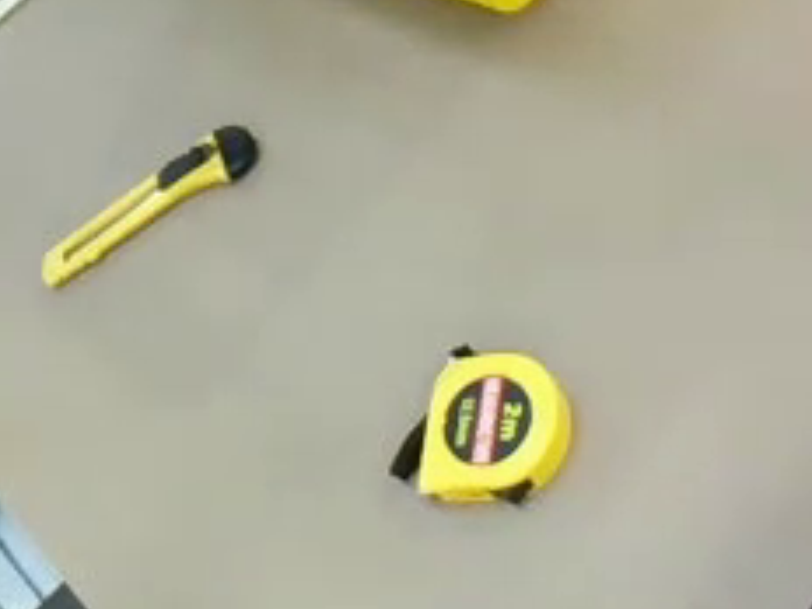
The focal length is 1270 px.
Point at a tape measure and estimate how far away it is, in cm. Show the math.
Pixel: (498, 432)
Opposite edges: (456, 503), (531, 361)
Size in the image = √((531 − 456)² + (503 − 361)²) = 161 px
Physical size ≈ 6.4 cm
Depth = focal length × physical size / size in the image = 1270 × 6.4 / 161 = 50.5 cm
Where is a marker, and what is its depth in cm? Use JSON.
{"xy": [8, 5], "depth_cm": 87.0}
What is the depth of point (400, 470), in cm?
53.5
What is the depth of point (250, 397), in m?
0.60
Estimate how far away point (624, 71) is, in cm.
57.3
